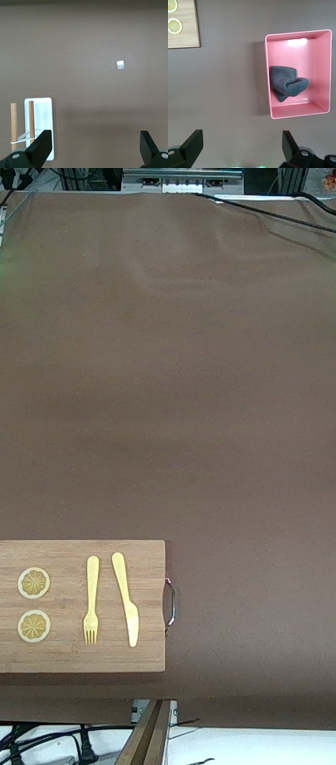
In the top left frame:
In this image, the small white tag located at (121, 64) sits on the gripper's right.
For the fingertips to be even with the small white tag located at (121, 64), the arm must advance 42 cm.
